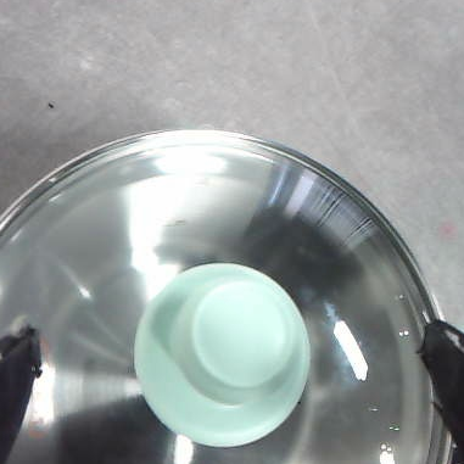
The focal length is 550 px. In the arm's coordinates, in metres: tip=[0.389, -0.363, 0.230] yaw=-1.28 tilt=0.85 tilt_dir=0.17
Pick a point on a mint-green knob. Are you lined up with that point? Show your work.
Mint-green knob: at (224, 348)
Where the gripper would land, going straight down: (231, 351)
Gap right in the image ≈ -0.002 m
Gap up in the image ≈ 0.001 m
Image right, in the arm's axes = (cos(yaw), sin(yaw)) = (cos(-1.28), sin(-1.28)) = (0.287, -0.958)
Image up, in the arm's axes = (-sin(yaw), cos(yaw)) = (0.958, 0.287)
Move = gap right * image right + gap up * image up = -0.002 * (0.287, -0.958) + 0.001 * (0.958, 0.287) = (0.000, 0.002) m
Goal = tip + move = (0.389, -0.363) + (0.000, 0.002) = (0.389, -0.361) m
Length of the move = sqrt(0.000^2 + 0.002^2) = 0.002 m
Lined up (within 0.02 m)? 0.002 < 0.02, so yes
